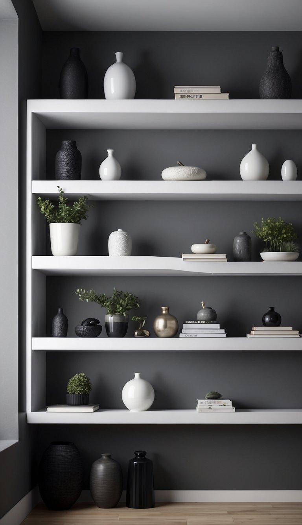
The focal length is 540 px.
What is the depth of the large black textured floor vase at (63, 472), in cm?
287.3
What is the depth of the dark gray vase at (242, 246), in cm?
301.8
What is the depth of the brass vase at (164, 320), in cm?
299.8
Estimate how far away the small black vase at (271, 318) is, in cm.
299.4
